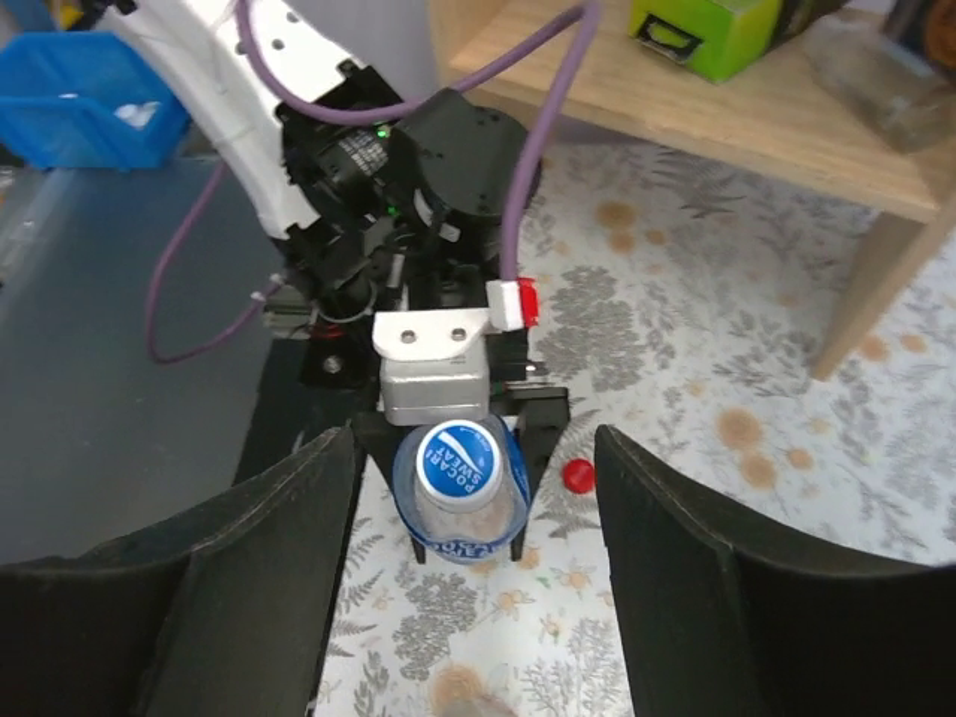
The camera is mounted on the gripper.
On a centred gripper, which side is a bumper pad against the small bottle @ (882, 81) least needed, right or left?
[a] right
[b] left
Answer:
[b] left
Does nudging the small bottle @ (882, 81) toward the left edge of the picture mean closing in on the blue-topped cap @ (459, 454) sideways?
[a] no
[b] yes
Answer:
[b] yes
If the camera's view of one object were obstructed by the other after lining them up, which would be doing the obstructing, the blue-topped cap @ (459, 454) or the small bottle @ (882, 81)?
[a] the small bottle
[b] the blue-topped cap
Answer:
[b] the blue-topped cap
